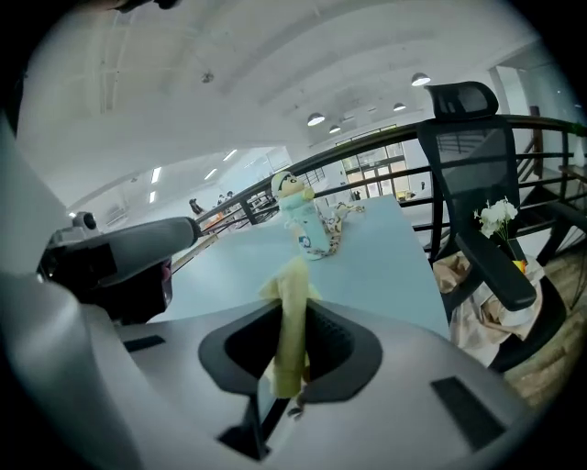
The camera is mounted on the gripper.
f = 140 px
Question: Determine the distance from the surface at x=346, y=299 to the cloth at pixel x=291, y=340. I need it in centimetres. Reply in plain English.
Answer: The Euclidean distance from the surface at x=346, y=299 to the cloth at pixel x=291, y=340 measures 16.0 cm.

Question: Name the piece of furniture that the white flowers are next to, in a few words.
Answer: A black office chair

Question: Tell me the distance from the viewpoint to the cloth at pixel x=291, y=340. I need it in centimetres. Reply in plain English.
Answer: The image puts the cloth at pixel x=291, y=340 at a depth of 8.1 cm.

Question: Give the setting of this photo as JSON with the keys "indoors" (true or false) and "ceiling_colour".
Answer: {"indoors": true, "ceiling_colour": "white"}

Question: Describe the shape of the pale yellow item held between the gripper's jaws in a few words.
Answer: Long and narrow

